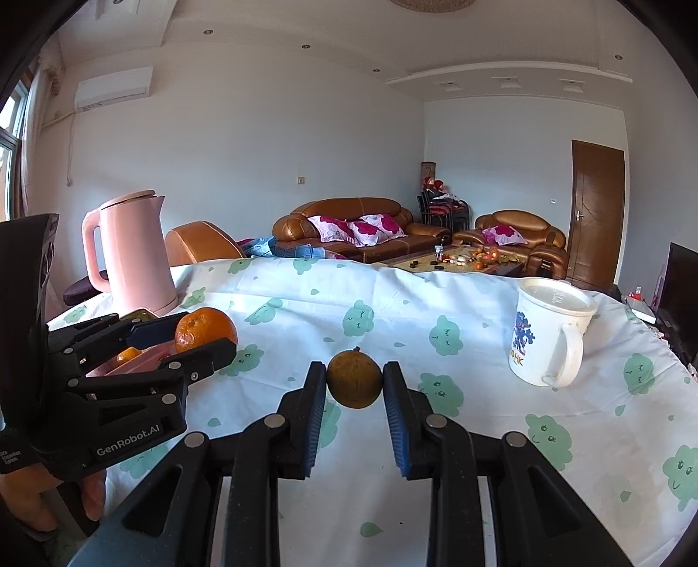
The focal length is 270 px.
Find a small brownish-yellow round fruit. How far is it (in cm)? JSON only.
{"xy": [354, 379], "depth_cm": 11.0}
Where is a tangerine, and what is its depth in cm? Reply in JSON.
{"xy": [202, 333], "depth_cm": 15.0}
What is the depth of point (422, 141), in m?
4.05
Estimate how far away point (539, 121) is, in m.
2.54
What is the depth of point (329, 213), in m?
2.86
